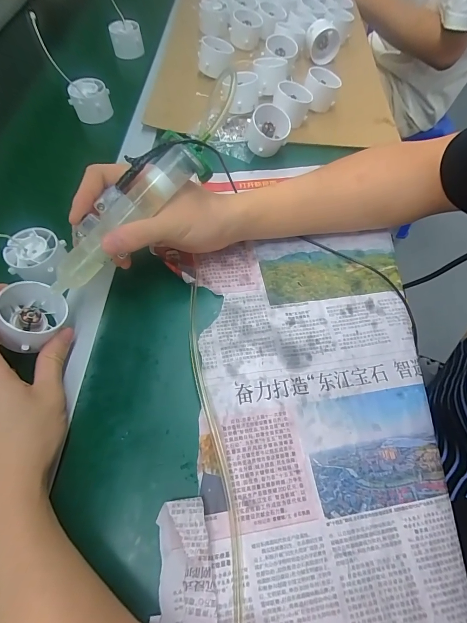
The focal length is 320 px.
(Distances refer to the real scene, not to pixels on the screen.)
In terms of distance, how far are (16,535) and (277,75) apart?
0.572 meters

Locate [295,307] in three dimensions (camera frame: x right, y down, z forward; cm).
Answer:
(6.2, -0.4, 32.2)

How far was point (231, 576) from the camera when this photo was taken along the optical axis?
22.0cm

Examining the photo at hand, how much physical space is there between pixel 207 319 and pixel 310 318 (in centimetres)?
10.1

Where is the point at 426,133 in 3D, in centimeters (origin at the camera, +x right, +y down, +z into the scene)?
(57.2, -52.9, 95.9)

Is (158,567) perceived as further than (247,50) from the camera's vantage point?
No

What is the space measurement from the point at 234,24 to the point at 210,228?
0.470 m

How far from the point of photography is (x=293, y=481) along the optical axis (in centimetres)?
24.9

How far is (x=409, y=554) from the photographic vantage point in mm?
229

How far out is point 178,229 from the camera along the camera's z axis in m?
0.272

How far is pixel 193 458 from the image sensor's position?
253 millimetres

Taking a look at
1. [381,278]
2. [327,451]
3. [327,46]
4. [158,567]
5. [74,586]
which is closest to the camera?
[74,586]

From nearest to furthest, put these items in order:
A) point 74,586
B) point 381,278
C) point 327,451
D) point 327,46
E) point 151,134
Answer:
point 74,586 < point 327,451 < point 381,278 < point 151,134 < point 327,46

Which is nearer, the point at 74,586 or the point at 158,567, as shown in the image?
the point at 74,586

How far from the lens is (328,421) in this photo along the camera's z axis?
0.891ft

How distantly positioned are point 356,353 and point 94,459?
0.239 m

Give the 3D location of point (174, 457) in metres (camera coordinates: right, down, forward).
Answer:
(-0.046, 0.115, 0.254)

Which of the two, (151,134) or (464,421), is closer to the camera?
(464,421)

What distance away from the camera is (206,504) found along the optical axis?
239mm

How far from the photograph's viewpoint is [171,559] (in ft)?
0.730

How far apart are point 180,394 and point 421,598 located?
219mm

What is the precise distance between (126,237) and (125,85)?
50.5 cm

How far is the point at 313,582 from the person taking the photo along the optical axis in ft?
0.721
